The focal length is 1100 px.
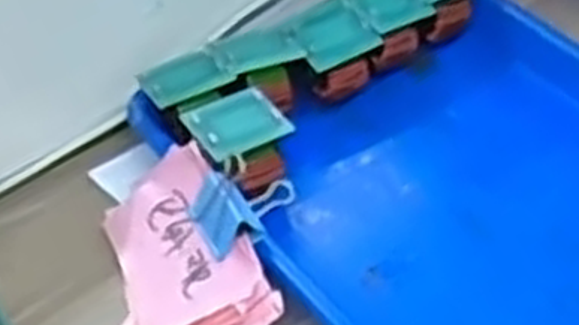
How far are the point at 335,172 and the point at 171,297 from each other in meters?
0.136

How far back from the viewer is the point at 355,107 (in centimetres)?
68.4

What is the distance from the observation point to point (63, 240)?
0.632 metres

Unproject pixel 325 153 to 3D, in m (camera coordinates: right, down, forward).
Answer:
(0.021, -0.005, 0.650)

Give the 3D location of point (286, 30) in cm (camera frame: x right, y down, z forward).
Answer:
(-0.1, -7.8, 65.7)

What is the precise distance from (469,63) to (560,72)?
0.061 metres

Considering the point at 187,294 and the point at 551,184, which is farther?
the point at 551,184

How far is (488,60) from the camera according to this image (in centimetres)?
70.7

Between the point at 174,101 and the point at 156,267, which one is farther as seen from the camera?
the point at 174,101

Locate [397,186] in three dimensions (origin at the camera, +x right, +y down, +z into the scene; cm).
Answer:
(6.1, 1.3, 62.1)

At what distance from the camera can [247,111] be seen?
0.605 m

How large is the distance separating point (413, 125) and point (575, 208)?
4.62 inches

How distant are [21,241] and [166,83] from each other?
124 millimetres

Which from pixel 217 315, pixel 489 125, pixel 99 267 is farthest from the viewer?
pixel 489 125

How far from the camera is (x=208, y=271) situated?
0.548 metres

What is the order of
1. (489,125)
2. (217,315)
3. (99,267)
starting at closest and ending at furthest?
(217,315) → (99,267) → (489,125)

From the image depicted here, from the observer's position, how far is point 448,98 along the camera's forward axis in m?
0.686

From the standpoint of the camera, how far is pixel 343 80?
674 mm

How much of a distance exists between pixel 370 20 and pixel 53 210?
0.219 m

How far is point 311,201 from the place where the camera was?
60.4cm

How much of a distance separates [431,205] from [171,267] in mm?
148

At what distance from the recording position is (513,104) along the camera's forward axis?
0.675 meters

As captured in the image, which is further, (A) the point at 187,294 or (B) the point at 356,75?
(B) the point at 356,75
